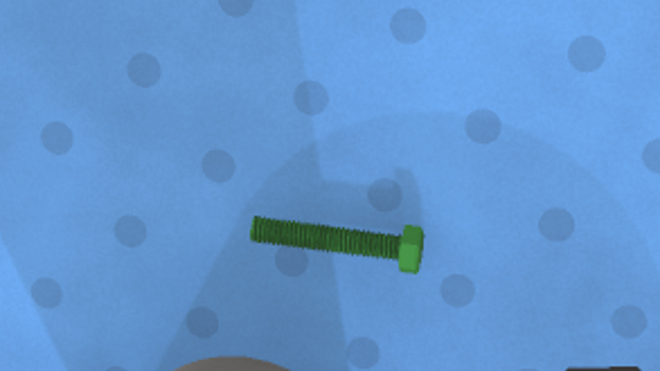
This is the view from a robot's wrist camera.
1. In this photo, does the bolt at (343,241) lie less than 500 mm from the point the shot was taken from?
Yes.
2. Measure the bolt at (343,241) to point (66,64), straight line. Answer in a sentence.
I'd say 73 mm.
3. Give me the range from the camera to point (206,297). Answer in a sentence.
I'd say 294 mm.
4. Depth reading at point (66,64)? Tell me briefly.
285 mm from the camera.
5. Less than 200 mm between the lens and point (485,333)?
No.
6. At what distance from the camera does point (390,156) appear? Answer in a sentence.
It's 276 mm away.
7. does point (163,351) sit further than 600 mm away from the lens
No.
